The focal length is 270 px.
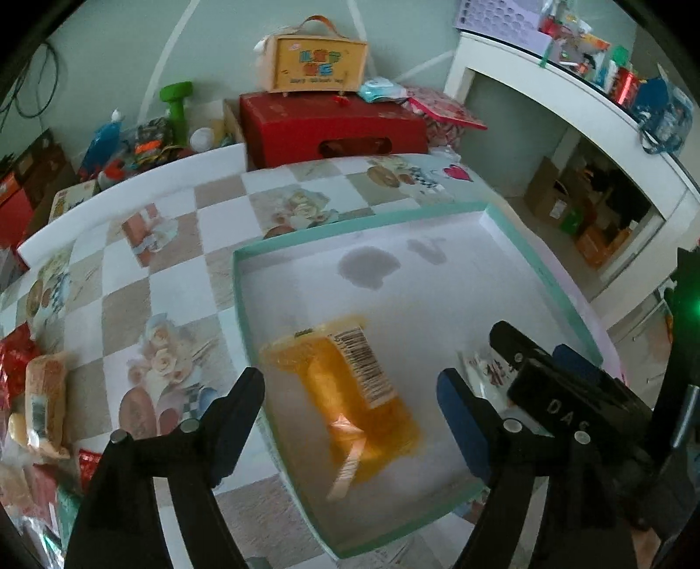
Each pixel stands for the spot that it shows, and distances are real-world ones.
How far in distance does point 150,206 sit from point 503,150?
1333 mm

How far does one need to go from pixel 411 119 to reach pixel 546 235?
4.201 feet

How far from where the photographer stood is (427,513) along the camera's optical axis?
119 mm

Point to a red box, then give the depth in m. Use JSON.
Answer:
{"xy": [333, 127], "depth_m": 0.371}

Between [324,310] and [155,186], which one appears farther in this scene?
[155,186]

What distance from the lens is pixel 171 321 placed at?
0.610 ft

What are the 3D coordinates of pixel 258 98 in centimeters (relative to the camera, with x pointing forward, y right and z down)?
(39.8, -17.8, -39.9)

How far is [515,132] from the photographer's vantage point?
34.45 inches

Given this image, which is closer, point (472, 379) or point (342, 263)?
point (472, 379)

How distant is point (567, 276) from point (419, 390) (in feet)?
0.968

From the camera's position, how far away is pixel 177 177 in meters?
0.264

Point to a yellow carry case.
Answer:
(320,61)

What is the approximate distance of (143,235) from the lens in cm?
21.9

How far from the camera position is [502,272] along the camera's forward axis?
0.256 metres

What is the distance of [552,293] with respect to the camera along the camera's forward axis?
0.228 metres

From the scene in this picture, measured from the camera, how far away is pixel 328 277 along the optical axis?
22.6 cm

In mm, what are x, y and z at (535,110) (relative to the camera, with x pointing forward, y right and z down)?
(784, 869, -887)

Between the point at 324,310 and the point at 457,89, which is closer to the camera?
the point at 324,310

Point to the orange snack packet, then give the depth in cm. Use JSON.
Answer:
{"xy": [350, 403], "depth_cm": 12.9}

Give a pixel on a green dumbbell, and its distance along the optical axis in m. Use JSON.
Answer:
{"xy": [177, 101], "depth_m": 0.333}

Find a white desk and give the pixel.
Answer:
(569, 88)

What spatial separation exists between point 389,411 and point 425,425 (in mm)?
55
